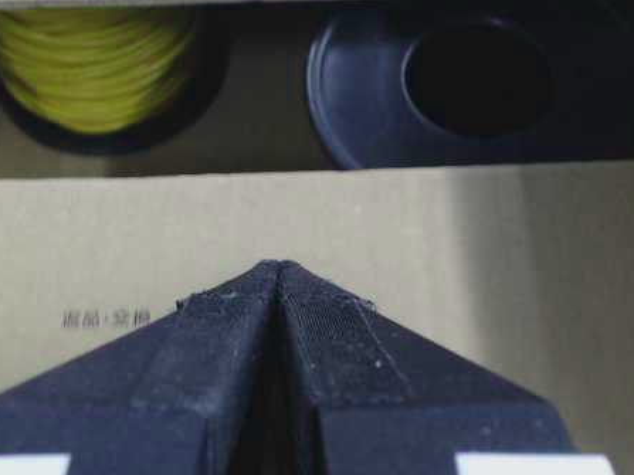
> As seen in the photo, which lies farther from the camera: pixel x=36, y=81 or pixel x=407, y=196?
pixel x=36, y=81
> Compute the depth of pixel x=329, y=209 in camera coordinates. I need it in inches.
approx. 6.9 inches
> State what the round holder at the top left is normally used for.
Holding wound line or filament
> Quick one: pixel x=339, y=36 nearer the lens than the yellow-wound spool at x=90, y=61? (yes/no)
yes
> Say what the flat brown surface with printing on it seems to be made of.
It seems to be made of cardboard.
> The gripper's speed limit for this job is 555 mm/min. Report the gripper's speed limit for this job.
The gripper's speed limit is 555 mm/min.
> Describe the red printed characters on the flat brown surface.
The characters are dark, not red.
